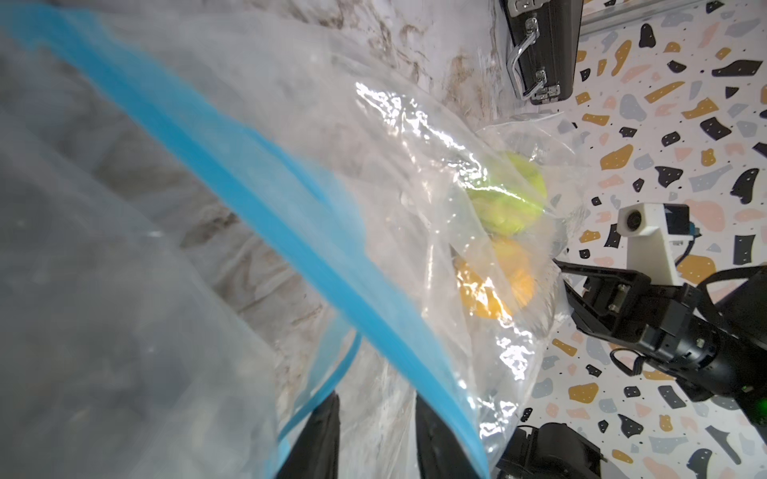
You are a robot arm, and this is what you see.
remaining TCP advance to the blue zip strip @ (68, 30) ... 12 mm
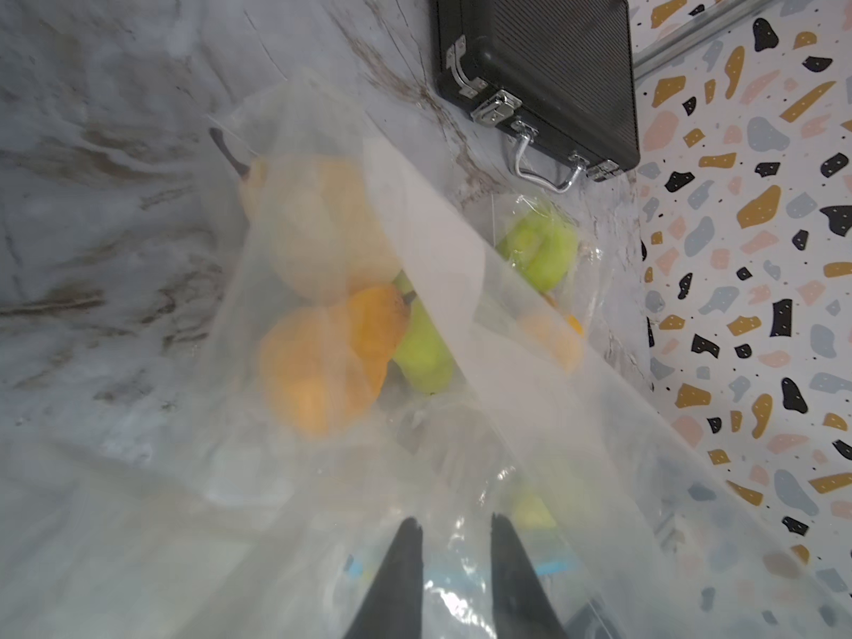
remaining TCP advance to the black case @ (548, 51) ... 329 mm
